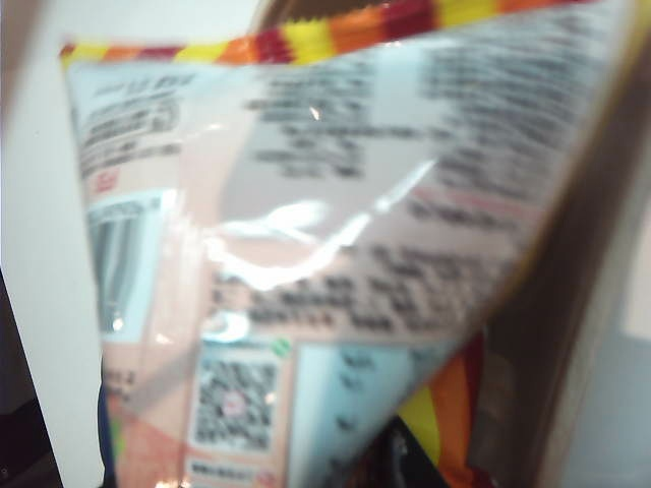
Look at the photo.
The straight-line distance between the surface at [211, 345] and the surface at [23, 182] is 0.513 metres.
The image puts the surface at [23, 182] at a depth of 0.474 metres.
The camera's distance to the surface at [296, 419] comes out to 0.062 metres.
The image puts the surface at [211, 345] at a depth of 0.063 metres.
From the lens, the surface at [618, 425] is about 0.144 metres away.
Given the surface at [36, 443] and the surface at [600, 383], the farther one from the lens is the surface at [36, 443].
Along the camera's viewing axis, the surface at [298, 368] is 0.062 metres out.
